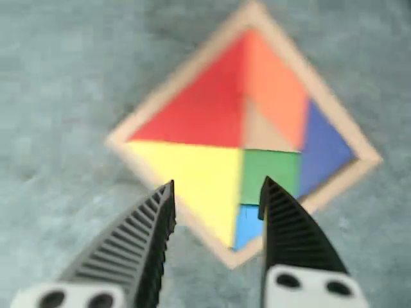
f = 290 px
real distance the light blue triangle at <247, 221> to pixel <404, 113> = 10.8 centimeters
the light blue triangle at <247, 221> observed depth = 18.4 centimeters
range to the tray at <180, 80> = 16.1 centimeters
